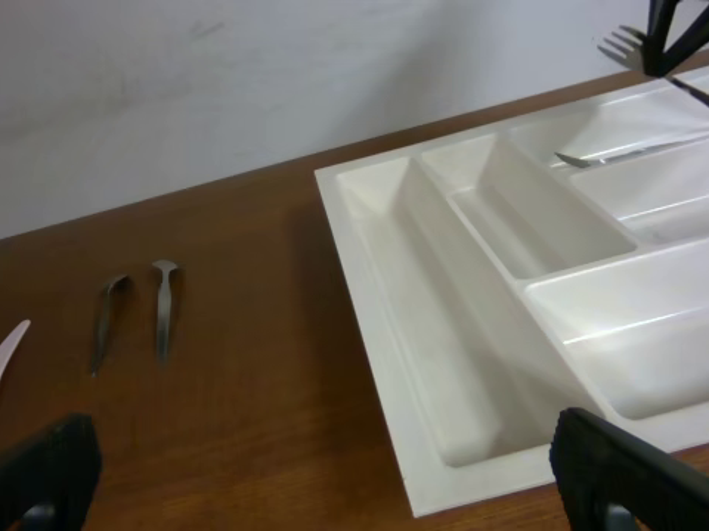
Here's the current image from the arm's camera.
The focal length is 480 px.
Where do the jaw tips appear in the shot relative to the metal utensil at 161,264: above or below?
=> The jaw tips appear below the metal utensil at 161,264 in the shot.
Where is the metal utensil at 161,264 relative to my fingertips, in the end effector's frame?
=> Using the gripper's own axes, the move from the fingertips to the metal utensil at 161,264 is 6.6 inches left, 5.3 inches down and 14.0 inches forward.
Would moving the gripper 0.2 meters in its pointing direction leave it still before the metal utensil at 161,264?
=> Yes
